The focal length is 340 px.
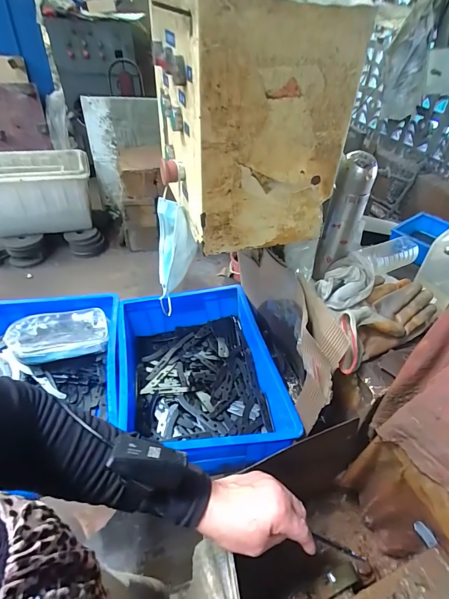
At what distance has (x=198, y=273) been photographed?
7.365 ft

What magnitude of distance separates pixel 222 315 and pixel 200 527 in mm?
570

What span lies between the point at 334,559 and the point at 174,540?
794 mm

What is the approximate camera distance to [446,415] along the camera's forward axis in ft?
1.172

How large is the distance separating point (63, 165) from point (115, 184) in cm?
31.4

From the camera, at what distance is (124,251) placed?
7.451ft

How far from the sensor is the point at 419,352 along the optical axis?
1.436 feet

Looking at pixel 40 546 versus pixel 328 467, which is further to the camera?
pixel 328 467

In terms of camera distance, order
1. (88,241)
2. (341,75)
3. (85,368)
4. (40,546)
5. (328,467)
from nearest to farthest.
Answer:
1. (40,546)
2. (341,75)
3. (328,467)
4. (85,368)
5. (88,241)

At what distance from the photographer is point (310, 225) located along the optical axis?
0.521 metres

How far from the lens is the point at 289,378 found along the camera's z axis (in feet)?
2.416

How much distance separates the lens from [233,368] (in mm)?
762

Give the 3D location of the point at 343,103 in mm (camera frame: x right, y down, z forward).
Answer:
(147, -241, 405)

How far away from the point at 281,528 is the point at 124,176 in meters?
1.949

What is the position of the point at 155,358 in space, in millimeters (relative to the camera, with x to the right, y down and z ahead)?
(-155, 135, 800)

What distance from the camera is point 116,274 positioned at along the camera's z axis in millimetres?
2270

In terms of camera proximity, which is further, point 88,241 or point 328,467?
point 88,241

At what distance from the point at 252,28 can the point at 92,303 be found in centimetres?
67.6

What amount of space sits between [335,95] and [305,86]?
0.147 feet

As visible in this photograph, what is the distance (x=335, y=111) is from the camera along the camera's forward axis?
16.15 inches

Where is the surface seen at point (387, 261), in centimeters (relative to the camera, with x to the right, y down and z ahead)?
(33.1, -7.8, 66.2)

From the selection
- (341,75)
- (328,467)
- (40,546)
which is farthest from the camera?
(328,467)

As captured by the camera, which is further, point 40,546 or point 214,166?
point 214,166
